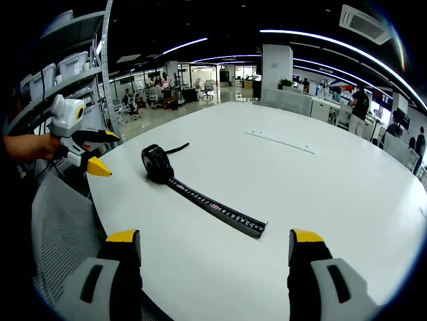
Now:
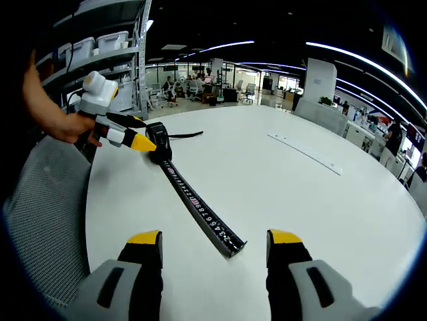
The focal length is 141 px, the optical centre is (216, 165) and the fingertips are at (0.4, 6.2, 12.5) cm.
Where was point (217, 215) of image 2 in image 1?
[238, 211]
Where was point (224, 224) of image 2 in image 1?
[246, 216]
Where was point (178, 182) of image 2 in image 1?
[192, 195]
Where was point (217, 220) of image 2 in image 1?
[239, 215]
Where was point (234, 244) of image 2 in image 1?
[259, 227]
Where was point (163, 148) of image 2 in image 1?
[166, 168]
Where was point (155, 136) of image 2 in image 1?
[157, 159]
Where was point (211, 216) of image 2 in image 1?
[234, 213]
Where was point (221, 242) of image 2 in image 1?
[250, 229]
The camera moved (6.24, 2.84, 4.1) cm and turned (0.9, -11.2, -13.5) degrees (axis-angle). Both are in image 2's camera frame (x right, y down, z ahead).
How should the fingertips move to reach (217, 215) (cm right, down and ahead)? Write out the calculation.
Match in image 1: (238, 211)
Lens distortion: small
Corrected for the turn = (238, 211) rotated by (-0.9, 11.2, 13.5) degrees = (255, 223)
Parallax in x = 255 - 217 = 38 px
Pixels from centre = 255 - 216 = 39 px
Depth = (focal length · move right - pixels from centre · move ahead) / parallax = (141 · 6.24 - 39 · 4.1) / 38 = (879.84 - 159.9) / 38 = 719.94 / 38 = 18.9 cm
Right of the camera ≈ 0.1 cm
Down from the camera ≈ 7.0 cm
From the fingertips = (right, down, depth) - fingertips = (0.1, 7.0, 18.9) - (0.4, 6.2, 12.5) = (-0.3, 0.8, 6.4) cm
Between the fingers? no
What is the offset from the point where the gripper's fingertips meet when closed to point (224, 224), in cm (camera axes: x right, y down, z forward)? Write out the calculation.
Match in image 1: (246, 216)
Lens distortion: small
Corrected for the turn = (246, 216) rotated by (-0.9, 11.2, 13.5) degrees = (262, 231)
Parallax in x = 262 - 224 = 38 px
Pixels from centre = 262 - 216 = 46 px
Depth = (focal length · move right - pixels from centre · move ahead) / parallax = (141 · 6.24 - 46 · 4.1) / 38 = (879.84 - 188.6) / 38 = 691.24 / 38 = 18.2 cm
Right of the camera ≈ 1.1 cm
Down from the camera ≈ 8.1 cm
From the fingertips = (right, down, depth) - fingertips = (1.1, 8.1, 18.2) - (0.4, 6.2, 12.5) = (0.7, 1.9, 5.7) cm
Between the fingers? no
